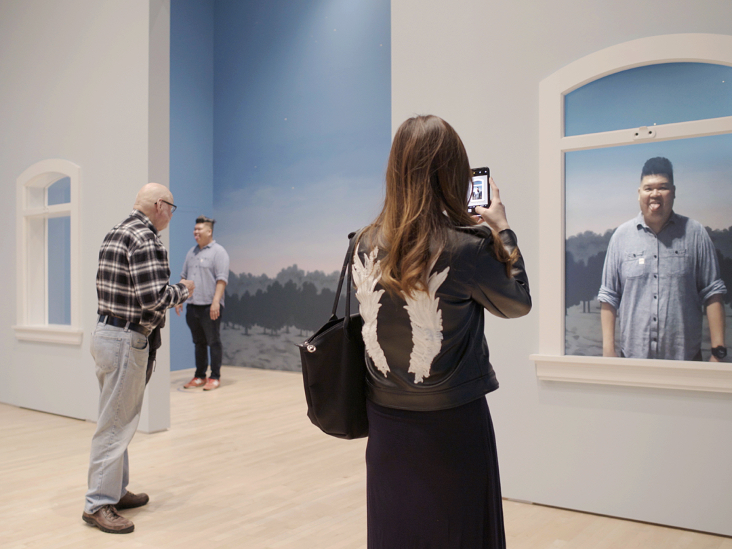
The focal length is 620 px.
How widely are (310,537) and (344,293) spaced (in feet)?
19.0

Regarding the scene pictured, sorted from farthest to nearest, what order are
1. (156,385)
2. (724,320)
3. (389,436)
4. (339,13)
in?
(339,13) > (156,385) > (724,320) > (389,436)

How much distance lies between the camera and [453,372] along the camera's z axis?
154 centimetres

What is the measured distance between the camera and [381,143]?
26.9ft

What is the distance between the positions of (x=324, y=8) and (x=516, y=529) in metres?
7.48

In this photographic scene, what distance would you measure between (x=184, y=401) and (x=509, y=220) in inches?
169

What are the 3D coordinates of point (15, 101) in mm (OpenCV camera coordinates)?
(-3666, -1810, 6307)

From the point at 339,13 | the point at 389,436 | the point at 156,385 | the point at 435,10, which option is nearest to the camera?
the point at 389,436

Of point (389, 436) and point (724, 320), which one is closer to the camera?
point (389, 436)

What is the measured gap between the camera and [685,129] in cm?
326

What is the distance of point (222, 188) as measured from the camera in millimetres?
9496

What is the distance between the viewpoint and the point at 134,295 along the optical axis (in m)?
3.12

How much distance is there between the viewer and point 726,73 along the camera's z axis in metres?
3.19

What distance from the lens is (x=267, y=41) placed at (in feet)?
29.9

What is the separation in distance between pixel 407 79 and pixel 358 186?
4.37 m

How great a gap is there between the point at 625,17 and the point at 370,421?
280cm

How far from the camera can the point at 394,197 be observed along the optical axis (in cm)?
157

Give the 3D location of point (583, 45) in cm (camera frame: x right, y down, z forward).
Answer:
(119, -126, 350)

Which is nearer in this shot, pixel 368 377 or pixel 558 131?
pixel 368 377

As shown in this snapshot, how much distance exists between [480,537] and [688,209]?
2.39 meters

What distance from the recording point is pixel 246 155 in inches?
365

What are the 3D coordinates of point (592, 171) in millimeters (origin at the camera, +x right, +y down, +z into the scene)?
(1233, -564, 3496)
